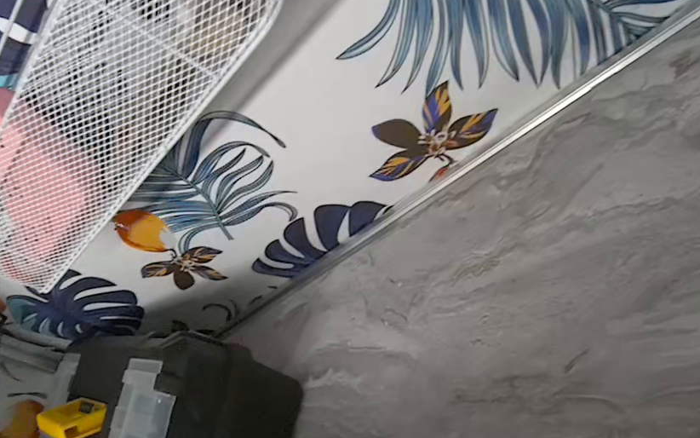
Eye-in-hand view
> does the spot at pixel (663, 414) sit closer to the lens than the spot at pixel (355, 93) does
Yes
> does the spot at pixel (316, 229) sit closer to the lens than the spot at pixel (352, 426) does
No
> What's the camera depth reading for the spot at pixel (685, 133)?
48.5 cm
